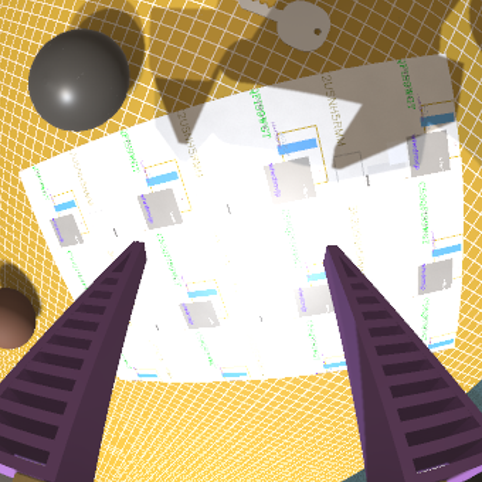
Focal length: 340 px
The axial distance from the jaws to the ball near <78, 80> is 0.034 m.
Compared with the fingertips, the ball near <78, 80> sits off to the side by 0.072 m to the left.
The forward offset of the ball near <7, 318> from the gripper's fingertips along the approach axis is 0.031 m.
